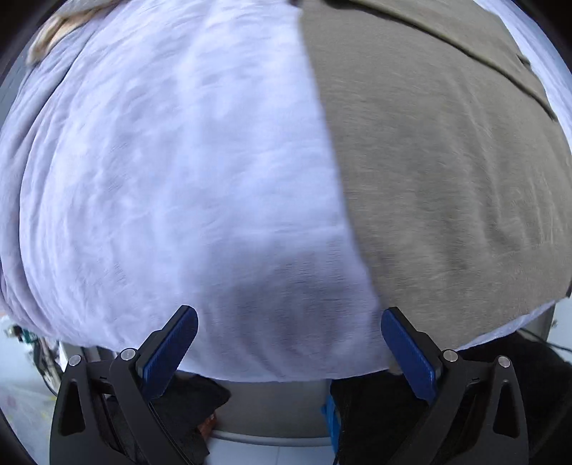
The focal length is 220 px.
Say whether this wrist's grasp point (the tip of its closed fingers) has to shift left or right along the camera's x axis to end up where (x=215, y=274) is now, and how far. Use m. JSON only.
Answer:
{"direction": "left", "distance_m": 0.050}

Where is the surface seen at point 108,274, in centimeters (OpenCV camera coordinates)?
(-17.0, 2.9, 15.6)

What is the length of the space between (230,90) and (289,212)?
0.116 metres

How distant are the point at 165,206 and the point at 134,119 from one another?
4.51 inches

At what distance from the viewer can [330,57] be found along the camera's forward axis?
0.133 meters

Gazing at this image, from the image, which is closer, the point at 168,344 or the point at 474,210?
the point at 168,344

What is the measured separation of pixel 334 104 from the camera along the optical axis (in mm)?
132

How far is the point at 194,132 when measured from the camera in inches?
5.82

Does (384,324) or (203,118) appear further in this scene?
(203,118)

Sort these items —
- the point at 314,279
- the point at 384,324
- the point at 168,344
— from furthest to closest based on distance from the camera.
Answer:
the point at 314,279, the point at 384,324, the point at 168,344

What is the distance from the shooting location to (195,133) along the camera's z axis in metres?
0.148

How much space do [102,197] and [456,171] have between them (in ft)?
1.051

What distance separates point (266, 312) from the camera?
0.467 feet

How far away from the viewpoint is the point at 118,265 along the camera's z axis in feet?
0.508

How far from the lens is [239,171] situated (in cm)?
14.4

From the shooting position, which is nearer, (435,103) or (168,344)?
(168,344)

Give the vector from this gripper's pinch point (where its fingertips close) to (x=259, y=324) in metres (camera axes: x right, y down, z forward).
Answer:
(-0.019, 0.020, 0.013)

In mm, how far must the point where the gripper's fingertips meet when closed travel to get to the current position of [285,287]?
12

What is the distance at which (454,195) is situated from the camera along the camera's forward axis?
0.128 metres

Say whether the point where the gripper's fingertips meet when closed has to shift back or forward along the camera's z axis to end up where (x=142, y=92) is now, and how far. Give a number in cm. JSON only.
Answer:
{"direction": "forward", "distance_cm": 2.5}

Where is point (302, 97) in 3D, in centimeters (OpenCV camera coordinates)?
(1.1, -10.6, 13.5)

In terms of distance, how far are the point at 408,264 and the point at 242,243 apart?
11.3cm

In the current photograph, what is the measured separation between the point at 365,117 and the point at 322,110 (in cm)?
3.1

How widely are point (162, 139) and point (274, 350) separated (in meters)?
0.191

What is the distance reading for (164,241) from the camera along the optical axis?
15.0 centimetres

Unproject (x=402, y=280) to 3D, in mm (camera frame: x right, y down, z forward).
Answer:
(77, 25, 133)

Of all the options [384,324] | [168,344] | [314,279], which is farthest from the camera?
[314,279]
